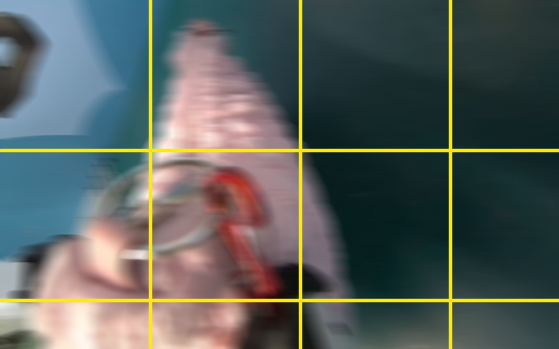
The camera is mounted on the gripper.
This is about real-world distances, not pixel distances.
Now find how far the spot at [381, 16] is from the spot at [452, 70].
~8.5 cm
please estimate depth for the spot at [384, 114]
26.0 cm, roughly.
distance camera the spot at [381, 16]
The camera is 27.3 cm from the spot at [381, 16].
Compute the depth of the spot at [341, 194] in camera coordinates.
27.8 cm or so.
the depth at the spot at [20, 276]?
That's 35.4 cm.
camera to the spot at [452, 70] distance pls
I'd estimate 23.0 cm.
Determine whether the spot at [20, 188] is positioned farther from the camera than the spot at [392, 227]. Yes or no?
Yes.
